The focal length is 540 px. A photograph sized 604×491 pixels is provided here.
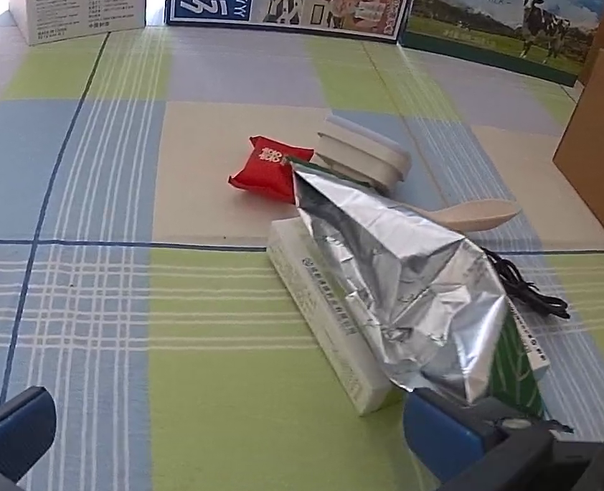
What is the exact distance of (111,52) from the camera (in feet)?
1.580

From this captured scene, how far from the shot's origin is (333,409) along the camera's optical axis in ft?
0.846

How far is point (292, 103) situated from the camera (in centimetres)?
46.8

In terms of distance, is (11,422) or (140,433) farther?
(140,433)

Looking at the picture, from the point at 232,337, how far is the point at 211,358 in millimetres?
18

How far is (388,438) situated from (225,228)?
0.164 metres

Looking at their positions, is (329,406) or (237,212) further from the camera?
(237,212)

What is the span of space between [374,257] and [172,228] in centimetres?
13.6

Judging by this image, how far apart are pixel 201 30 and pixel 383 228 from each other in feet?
1.316

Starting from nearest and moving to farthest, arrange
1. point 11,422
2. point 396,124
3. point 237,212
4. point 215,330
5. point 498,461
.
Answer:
point 498,461 → point 11,422 → point 215,330 → point 237,212 → point 396,124

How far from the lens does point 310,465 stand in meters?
0.233

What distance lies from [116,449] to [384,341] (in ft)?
0.428

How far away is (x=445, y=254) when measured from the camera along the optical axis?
0.246 metres

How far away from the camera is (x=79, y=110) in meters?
0.401

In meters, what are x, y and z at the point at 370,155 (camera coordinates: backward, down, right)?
(-0.344, -0.058, 0.045)

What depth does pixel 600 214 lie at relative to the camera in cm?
43.5

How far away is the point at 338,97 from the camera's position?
0.492 meters

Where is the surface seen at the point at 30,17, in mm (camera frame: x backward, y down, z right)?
(-450, -232, -263)

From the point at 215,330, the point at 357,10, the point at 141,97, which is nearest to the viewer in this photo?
the point at 215,330

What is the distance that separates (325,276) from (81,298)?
134 millimetres

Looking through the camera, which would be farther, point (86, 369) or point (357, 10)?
point (357, 10)

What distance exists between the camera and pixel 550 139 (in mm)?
534

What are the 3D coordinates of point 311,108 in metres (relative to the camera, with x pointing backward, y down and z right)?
(-0.466, -0.121, 0.010)
